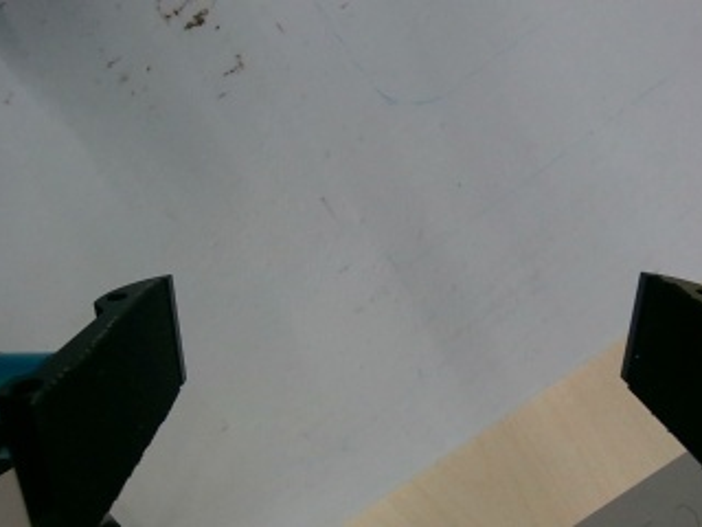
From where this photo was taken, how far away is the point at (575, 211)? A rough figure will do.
The point at (575, 211) appears at a camera distance of 30 centimeters.
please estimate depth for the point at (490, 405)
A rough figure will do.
The z-distance from the camera to the point at (490, 405) is 32 centimeters.
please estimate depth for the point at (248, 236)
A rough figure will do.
The z-distance from the camera to the point at (248, 236) is 29 centimeters.
